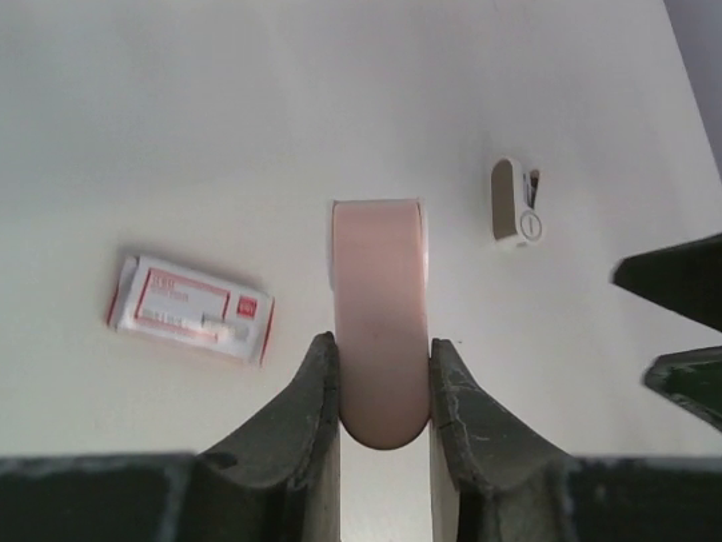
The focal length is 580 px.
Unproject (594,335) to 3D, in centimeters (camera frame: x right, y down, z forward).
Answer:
(18.8, 5.2, 45.0)

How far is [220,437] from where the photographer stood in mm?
310

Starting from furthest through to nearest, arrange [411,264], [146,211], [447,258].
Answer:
[447,258]
[146,211]
[411,264]

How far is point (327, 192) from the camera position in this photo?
0.364 metres

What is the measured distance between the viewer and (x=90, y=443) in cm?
28.2

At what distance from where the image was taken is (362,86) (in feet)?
1.279

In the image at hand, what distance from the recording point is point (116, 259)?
303 mm

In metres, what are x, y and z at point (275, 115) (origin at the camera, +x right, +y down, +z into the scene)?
(-0.051, -0.095, 0.357)

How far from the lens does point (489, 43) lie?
452 millimetres

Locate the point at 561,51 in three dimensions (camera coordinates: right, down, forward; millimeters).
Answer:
(174, -190, 491)

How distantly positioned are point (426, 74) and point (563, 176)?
0.471ft

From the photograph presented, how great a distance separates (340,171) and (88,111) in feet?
0.472

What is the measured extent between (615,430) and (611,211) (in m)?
0.184

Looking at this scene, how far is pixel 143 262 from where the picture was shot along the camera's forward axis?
294mm

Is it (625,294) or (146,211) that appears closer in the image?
(146,211)

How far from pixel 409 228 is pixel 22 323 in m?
0.222

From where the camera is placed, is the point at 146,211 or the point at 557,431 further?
the point at 557,431

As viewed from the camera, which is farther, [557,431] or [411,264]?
[557,431]

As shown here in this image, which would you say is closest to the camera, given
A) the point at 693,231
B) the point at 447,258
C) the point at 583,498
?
the point at 583,498

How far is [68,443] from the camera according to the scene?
0.914 ft

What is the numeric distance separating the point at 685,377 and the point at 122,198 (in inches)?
10.83

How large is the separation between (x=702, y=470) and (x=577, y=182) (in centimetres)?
47.5

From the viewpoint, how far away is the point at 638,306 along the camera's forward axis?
48.1 centimetres
